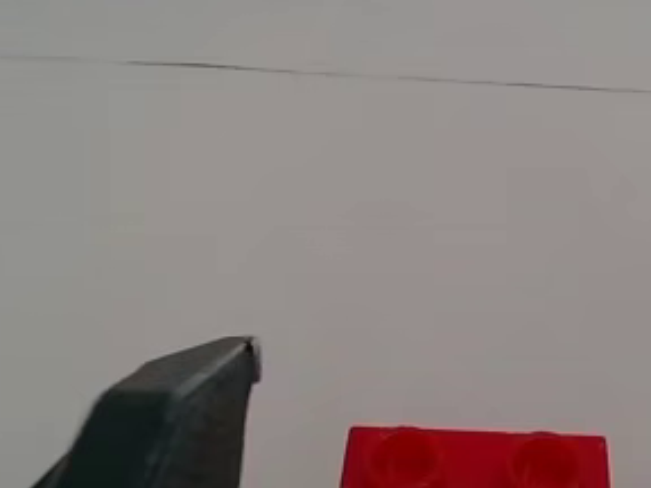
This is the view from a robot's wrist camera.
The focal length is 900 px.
**From where the camera sits, does the point at 441,480 lie nearer than the point at 188,439? Return a boolean.**
False

**Camera-to-point at 177,484 range?**
Roughly 7.3 centimeters.

**Tell me the distance from the viewpoint to the point at 455,475.**
Roughly 10.3 centimeters.

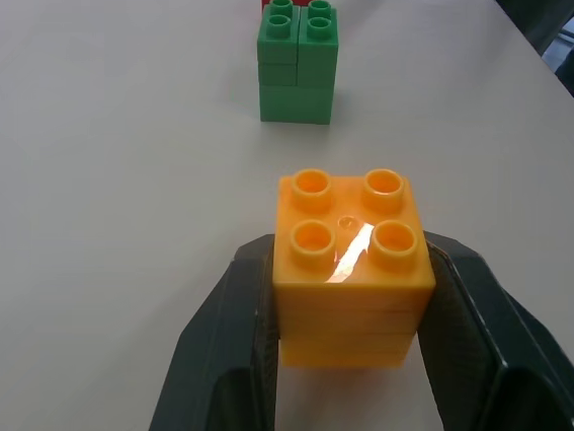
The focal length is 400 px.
**From where the camera sits, does the point at 308,414 lie nearer than the point at 290,81? Return a boolean.**
True

**Camera-to-point at 523,316 range?**
Roughly 6.2 centimeters.

**Tell me the distance from the viewpoint to the point at 476,5.**
Roughly 26.4 centimeters.

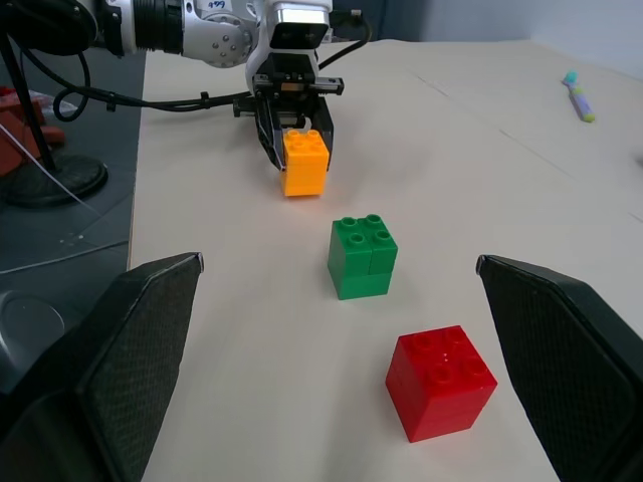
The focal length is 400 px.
**From where the camera sits, does the point at 522,149 lie nearer than the point at 172,275? Return a boolean.**
False

**Camera-to-point at 191,146 range?**
Roughly 38.1 centimeters.

**Tell me the distance from the viewpoint to the point at 628,381.**
Roughly 5.7 centimeters.

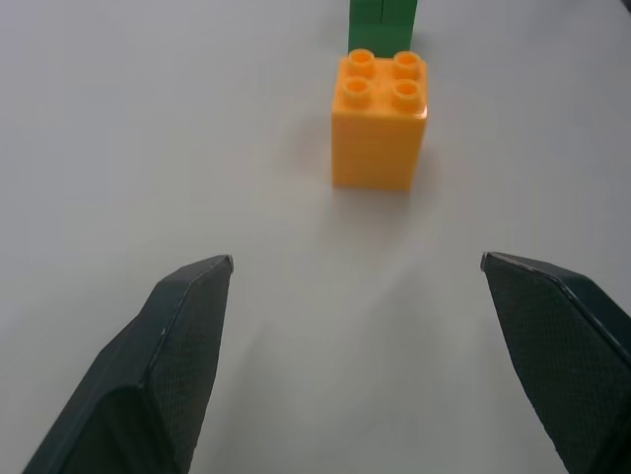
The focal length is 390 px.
**From where the camera sits, does the point at 407,335 lie nearer than the point at 342,226? Return a boolean.**
True

**Camera-to-point at 218,308 range?**
Roughly 8.7 centimeters.

**Tell me the distance from the viewpoint to the point at 302,226.**
Roughly 15.0 centimeters.

